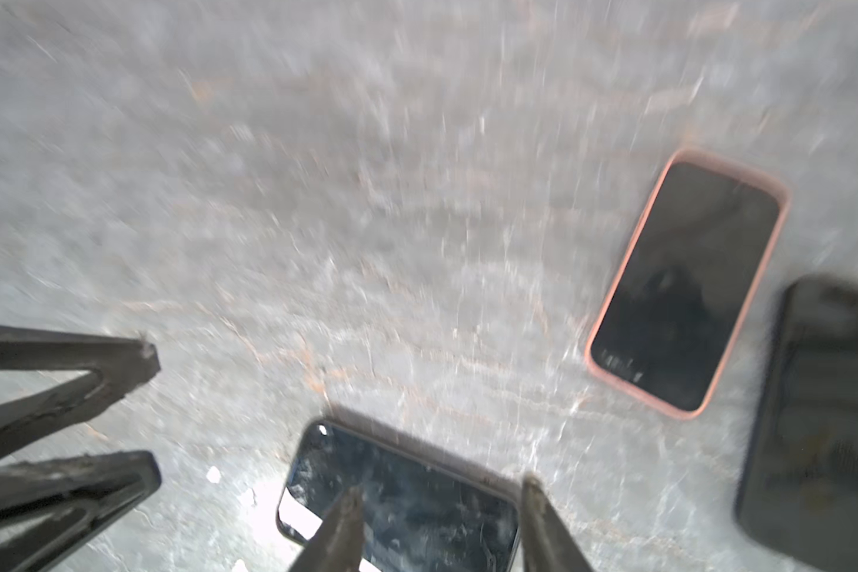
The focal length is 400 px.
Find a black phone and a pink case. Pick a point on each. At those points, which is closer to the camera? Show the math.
Black phone: at (835, 428), depth ≈ 22.5 cm
Pink case: at (689, 281), depth ≈ 25.2 cm
Compare the depths: 22.5 < 25.2
Closer to the camera: black phone
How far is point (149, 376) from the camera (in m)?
0.13
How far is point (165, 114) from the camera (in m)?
0.35
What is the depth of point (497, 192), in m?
0.29
